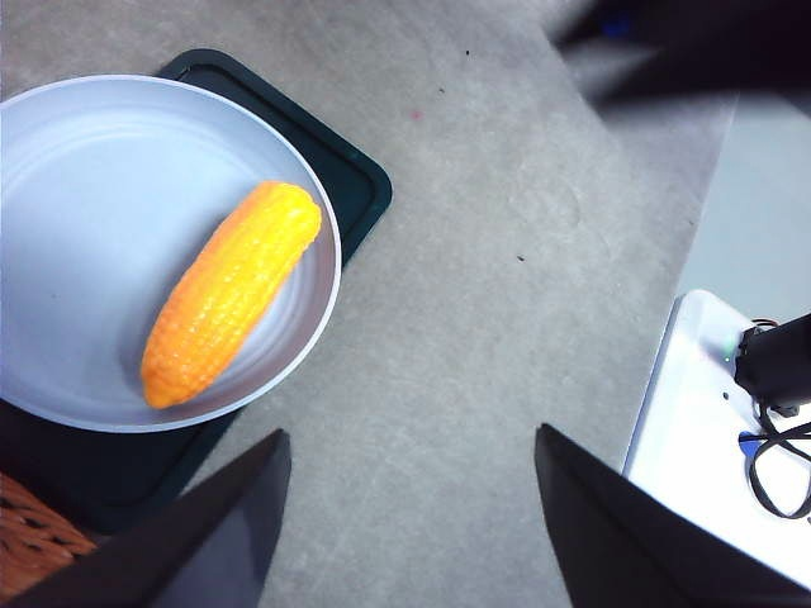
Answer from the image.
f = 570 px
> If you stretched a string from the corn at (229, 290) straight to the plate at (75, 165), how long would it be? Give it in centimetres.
About 12.6cm.
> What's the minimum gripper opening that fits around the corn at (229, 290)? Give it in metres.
About 0.043m.
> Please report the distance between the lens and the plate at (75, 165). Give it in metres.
About 0.325m.
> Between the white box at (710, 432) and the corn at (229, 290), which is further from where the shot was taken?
The white box.
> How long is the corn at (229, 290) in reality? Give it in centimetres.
About 13.6cm.
